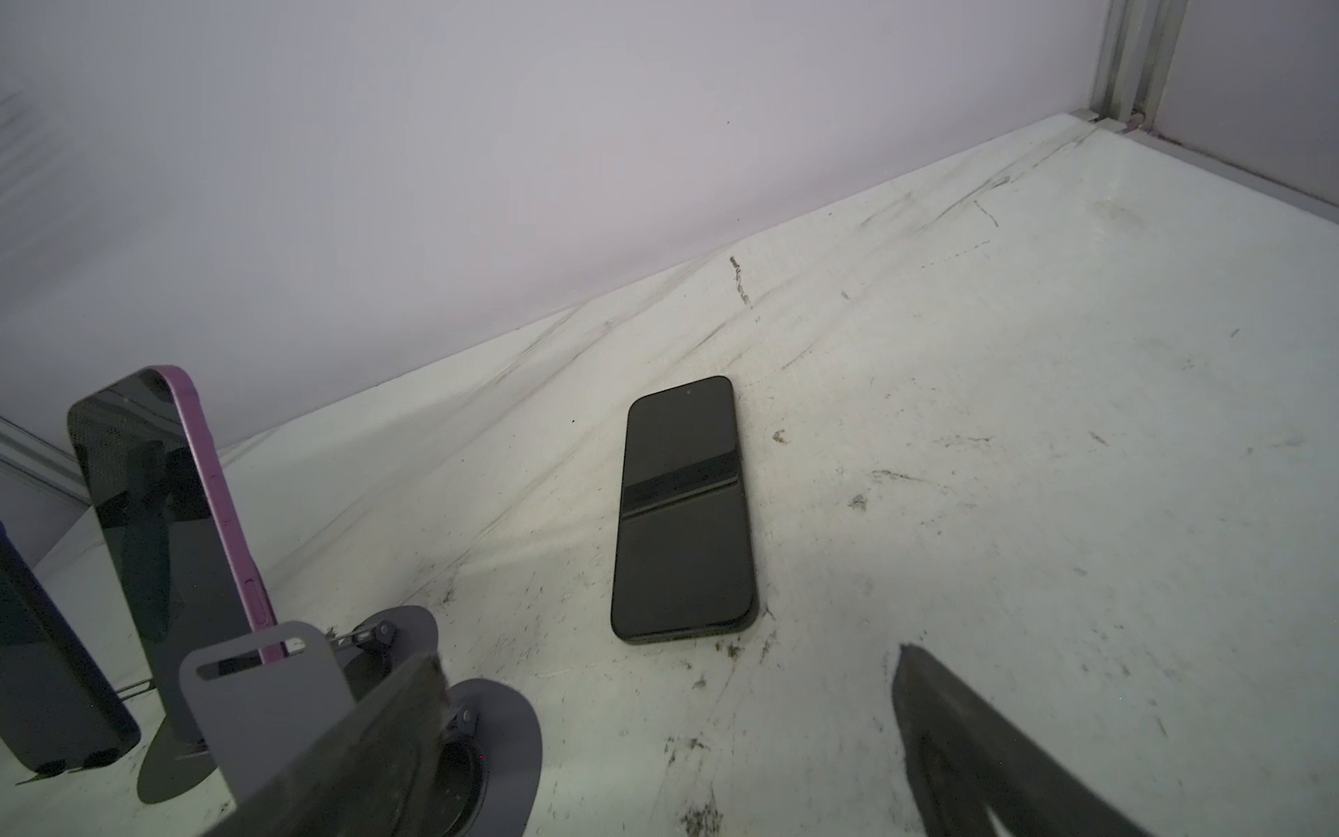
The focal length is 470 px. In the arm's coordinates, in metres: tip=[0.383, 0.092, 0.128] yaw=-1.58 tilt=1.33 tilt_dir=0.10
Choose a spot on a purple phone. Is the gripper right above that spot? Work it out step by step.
Purple phone: at (173, 508)
Where the gripper would land: (782, 796)
Offset right in the image ≈ -0.203 m
Offset up in the image ≈ 0.080 m
Image right, in the arm's axes = (cos(yaw), sin(yaw)) = (cos(-1.58), sin(-1.58)) = (-0.009, -1.000)
Image up, in the arm's axes = (-sin(yaw), cos(yaw)) = (1.000, -0.009)
Move = offset right · image right + offset up · image up = -0.203 · (-0.009, -1.000) + 0.080 · (1.000, -0.009) = (0.082, 0.202) m
New position = tip + move = (0.383, 0.092) + (0.082, 0.202) = (0.465, 0.294) m
Length of the move = √(0.082² + 0.202²) = 0.218 m
Lined up (within 0.02 m)? 0.218 ≥ 0.02, so no
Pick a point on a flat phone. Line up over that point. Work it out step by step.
Flat phone: at (681, 515)
Where the gripper would land: (782, 796)
Offset right in the image ≈ -0.030 m
Offset up in the image ≈ 0.112 m
Image right, in the arm's axes = (cos(yaw), sin(yaw)) = (cos(-1.58), sin(-1.58)) = (-0.009, -1.000)
Image up, in the arm's axes = (-sin(yaw), cos(yaw)) = (1.000, -0.009)
Move = offset right · image right + offset up · image up = -0.030 · (-0.009, -1.000) + 0.112 · (1.000, -0.009) = (0.112, 0.029) m
New position = tip + move = (0.383, 0.092) + (0.112, 0.029) = (0.495, 0.121) m
Length of the move = √(0.112² + 0.029²) = 0.116 m
Lined up already (within 0.02 m)? 0.116 ≥ 0.02, so no
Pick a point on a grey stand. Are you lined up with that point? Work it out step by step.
Grey stand: at (260, 703)
Where the gripper would land: (782, 796)
Offset right in the image ≈ -0.143 m
Offset up in the image ≈ 0.017 m
Image right, in the arm's axes = (cos(yaw), sin(yaw)) = (cos(-1.58), sin(-1.58)) = (-0.009, -1.000)
Image up, in the arm's axes = (-sin(yaw), cos(yaw)) = (1.000, -0.009)
Move = offset right · image right + offset up · image up = -0.143 · (-0.009, -1.000) + 0.017 · (1.000, -0.009) = (0.018, 0.143) m
New position = tip + move = (0.383, 0.092) + (0.018, 0.143) = (0.401, 0.235) m
Length of the move = √(0.018² + 0.143²) = 0.144 m
Lined up (within 0.02 m)? 0.144 ≥ 0.02, so no
